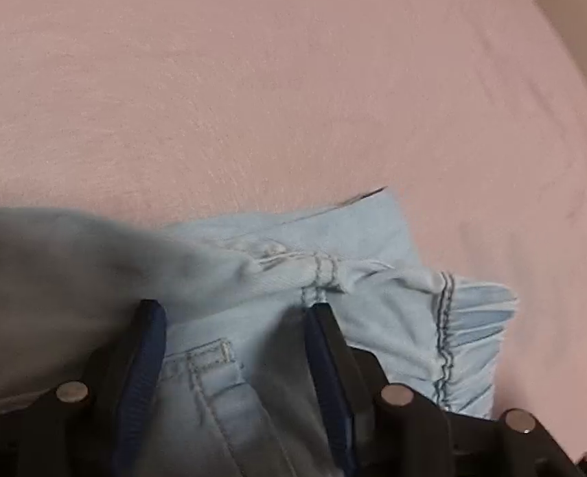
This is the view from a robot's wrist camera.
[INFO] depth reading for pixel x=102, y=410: 3 inches
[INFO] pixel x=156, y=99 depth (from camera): 5 inches
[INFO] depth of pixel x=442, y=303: 6 inches
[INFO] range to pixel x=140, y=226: 5 inches
